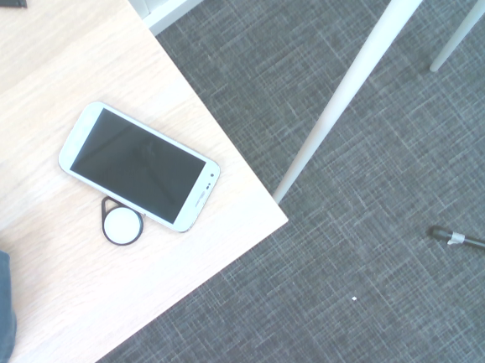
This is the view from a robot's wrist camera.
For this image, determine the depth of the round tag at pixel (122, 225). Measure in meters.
0.441 m or so.
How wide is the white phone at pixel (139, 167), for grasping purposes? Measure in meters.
About 0.068 m.
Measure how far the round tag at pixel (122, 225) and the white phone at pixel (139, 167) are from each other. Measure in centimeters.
About 5.3 cm apart.
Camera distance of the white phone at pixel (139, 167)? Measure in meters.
Looks like 0.435 m.
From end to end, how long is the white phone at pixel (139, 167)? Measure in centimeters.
About 13.0 cm, I think.
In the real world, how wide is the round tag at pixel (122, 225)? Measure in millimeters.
My estimate is 37 mm.
